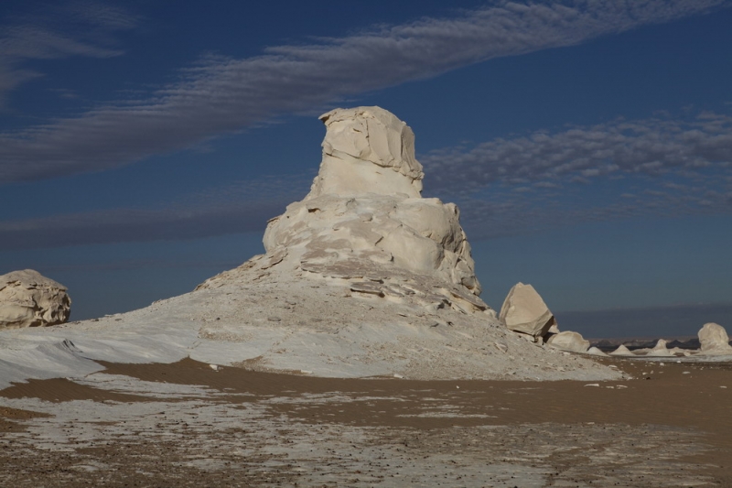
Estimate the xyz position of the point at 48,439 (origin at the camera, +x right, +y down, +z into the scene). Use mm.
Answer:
(-4308, 2648, 11250)

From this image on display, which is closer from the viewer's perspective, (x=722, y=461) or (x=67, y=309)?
(x=722, y=461)

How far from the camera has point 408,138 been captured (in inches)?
1587

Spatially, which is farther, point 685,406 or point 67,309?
point 67,309

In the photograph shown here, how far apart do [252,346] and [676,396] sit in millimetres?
11229

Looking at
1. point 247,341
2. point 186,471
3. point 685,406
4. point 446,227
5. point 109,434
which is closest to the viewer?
point 186,471

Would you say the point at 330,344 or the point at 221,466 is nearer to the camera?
the point at 221,466

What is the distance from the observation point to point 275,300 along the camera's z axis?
89.0 ft

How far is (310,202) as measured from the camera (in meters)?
36.1

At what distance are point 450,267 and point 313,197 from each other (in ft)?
25.3

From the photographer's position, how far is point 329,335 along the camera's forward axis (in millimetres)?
24844

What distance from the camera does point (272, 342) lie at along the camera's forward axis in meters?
23.7

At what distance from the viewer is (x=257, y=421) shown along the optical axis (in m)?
13.9

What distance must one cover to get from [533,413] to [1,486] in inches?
411

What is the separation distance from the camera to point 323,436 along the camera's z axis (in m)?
12.5

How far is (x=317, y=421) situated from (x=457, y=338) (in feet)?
44.5

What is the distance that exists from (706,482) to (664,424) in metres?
5.73

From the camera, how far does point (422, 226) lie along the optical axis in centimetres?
3419

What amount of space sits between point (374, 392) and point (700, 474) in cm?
991

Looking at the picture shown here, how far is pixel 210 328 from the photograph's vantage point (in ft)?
80.0

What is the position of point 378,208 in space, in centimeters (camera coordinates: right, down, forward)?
(52, -151, 3494)

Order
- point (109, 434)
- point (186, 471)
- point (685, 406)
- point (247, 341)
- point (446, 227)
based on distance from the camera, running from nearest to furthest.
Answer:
point (186, 471)
point (109, 434)
point (685, 406)
point (247, 341)
point (446, 227)

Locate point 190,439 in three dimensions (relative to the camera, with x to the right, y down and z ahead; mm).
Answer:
(-2495, 2775, 11789)
